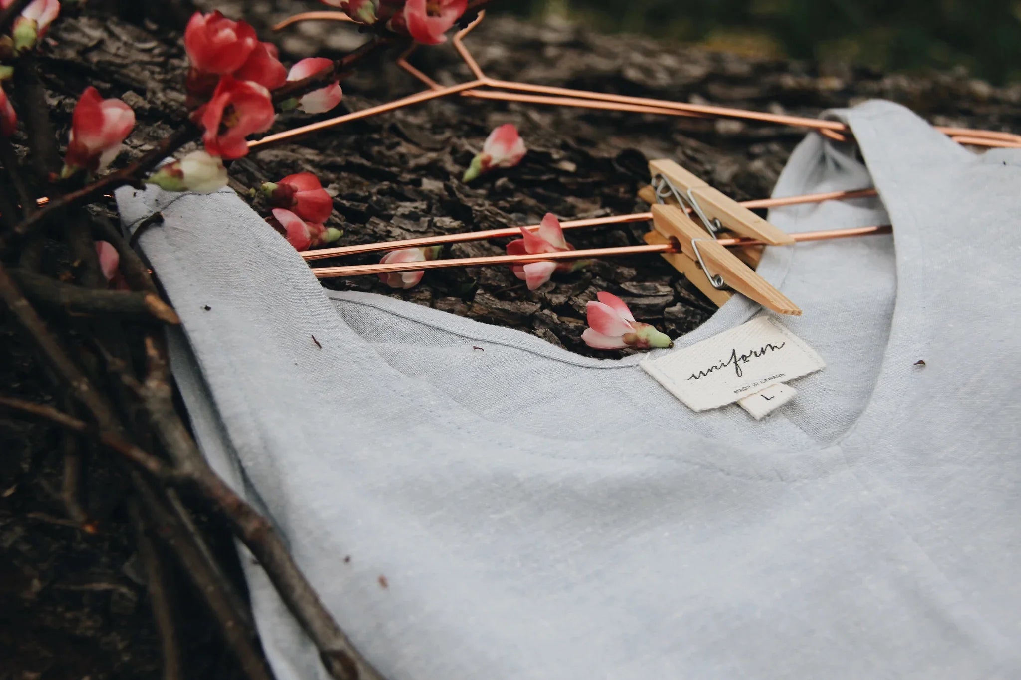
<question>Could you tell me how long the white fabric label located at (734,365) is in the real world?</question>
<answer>6.0 cm</answer>
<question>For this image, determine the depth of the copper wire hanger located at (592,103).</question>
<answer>55.2 cm</answer>
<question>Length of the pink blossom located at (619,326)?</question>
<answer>3.6 cm</answer>
